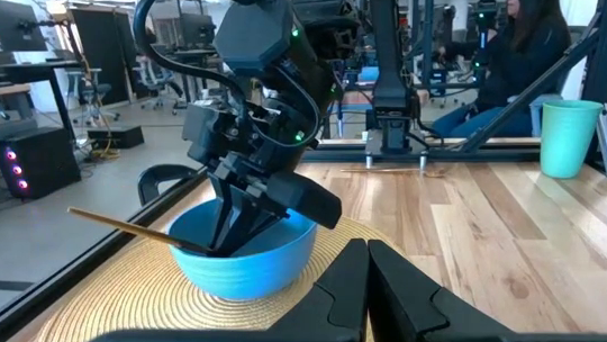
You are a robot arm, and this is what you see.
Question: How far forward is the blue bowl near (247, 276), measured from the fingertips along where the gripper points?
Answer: 19.2cm

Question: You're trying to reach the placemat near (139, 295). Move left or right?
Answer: Left

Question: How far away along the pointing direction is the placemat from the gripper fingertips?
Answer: 23.2cm

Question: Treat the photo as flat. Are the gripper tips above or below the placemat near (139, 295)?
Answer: Above

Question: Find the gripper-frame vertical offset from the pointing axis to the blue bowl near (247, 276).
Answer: 12.8cm down

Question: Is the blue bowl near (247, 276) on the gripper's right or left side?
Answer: Left

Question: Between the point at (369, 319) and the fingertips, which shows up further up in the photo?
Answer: The fingertips

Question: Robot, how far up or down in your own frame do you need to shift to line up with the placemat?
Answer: 17.8cm down

